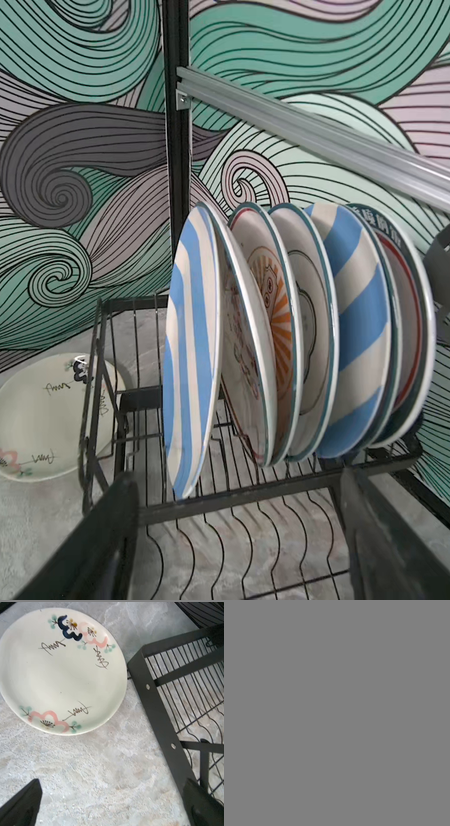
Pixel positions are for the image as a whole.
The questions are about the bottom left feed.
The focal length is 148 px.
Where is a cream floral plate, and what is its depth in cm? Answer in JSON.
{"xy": [61, 672], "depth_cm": 24.4}
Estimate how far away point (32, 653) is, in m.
0.231
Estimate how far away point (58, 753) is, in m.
0.223
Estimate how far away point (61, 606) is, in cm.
27.5
